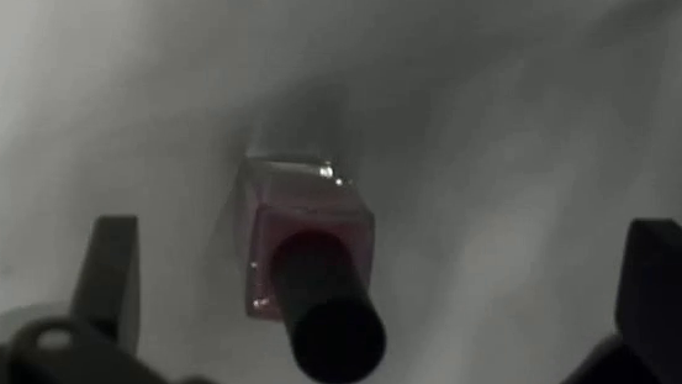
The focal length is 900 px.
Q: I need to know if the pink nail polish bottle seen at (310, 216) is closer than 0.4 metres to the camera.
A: Yes.
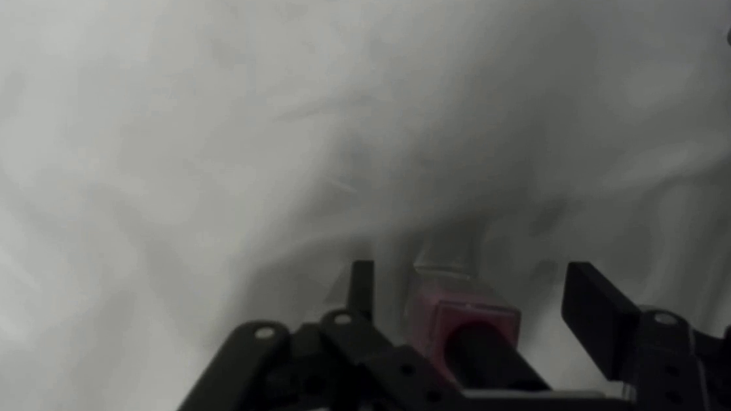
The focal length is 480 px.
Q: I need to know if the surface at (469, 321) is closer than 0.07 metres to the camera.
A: No.
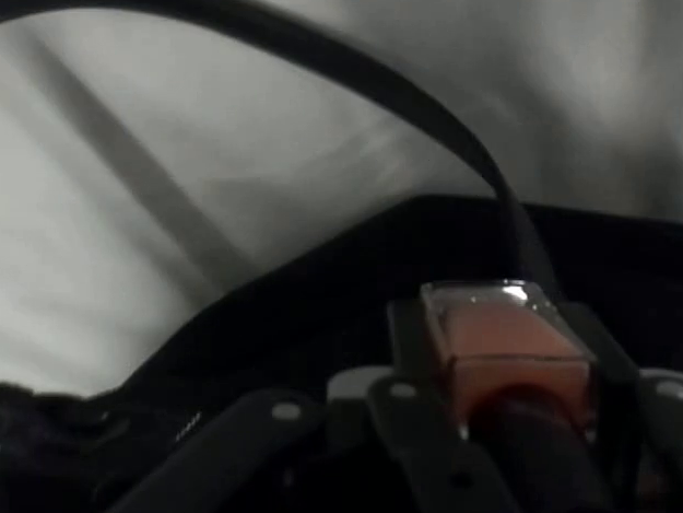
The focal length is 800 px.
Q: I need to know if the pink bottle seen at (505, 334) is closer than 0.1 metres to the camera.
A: No.
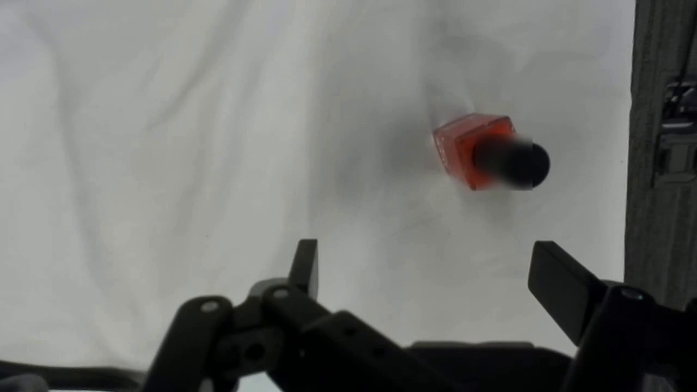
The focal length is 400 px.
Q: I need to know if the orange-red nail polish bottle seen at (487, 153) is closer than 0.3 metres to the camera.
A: Yes.
